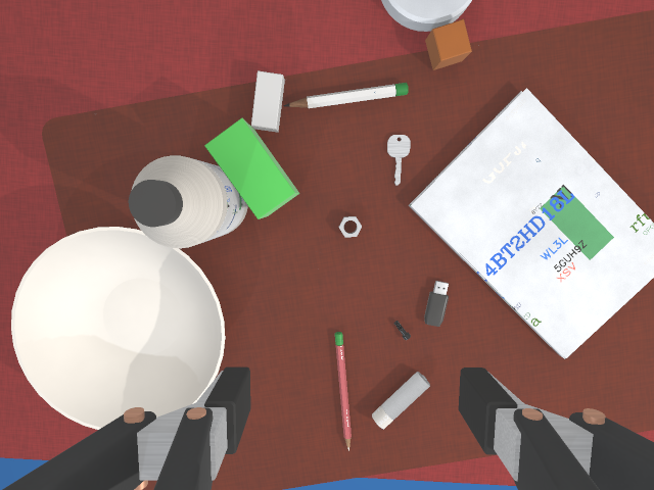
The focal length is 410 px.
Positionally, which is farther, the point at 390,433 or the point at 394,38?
the point at 390,433

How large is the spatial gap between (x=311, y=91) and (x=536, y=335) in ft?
1.085

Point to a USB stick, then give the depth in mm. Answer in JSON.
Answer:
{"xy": [436, 304], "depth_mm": 400}

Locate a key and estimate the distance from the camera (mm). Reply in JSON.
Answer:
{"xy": [398, 152], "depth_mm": 389}

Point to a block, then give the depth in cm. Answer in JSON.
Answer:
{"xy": [251, 168], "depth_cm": 33.6}

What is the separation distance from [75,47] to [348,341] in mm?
385

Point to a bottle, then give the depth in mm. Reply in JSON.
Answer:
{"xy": [185, 202], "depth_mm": 275}

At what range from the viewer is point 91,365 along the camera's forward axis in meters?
0.399

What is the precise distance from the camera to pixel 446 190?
385 millimetres

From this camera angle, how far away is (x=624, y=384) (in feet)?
1.376

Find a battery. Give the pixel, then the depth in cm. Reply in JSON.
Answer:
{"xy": [401, 400], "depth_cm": 40.3}

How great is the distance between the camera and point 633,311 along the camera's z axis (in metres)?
0.410

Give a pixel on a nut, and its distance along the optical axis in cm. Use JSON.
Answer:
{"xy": [354, 233], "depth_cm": 39.0}

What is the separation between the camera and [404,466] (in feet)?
1.409

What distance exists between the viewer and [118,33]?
0.379m

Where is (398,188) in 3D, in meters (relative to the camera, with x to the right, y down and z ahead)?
(0.069, -0.055, 0.396)

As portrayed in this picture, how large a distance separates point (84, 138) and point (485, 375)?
1.353 ft

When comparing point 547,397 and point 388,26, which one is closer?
point 388,26

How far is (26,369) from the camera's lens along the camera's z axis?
36.3cm

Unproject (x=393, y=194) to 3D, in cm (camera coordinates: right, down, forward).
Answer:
(6.5, -4.9, 39.6)

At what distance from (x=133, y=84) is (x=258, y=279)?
22.0cm

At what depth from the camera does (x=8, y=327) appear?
412 mm

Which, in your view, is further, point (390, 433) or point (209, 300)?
point (390, 433)
